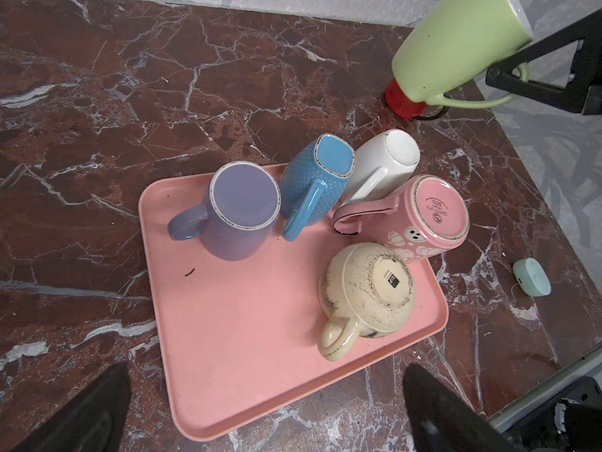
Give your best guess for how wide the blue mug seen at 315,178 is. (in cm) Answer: 7.1 cm
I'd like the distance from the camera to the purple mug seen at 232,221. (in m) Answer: 0.259 m
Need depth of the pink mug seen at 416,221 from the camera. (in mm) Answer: 287 mm
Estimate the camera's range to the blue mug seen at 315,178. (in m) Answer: 0.298 m
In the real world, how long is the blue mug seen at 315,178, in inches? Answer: 4.4 in
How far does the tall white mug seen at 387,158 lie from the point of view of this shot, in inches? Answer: 13.0 in
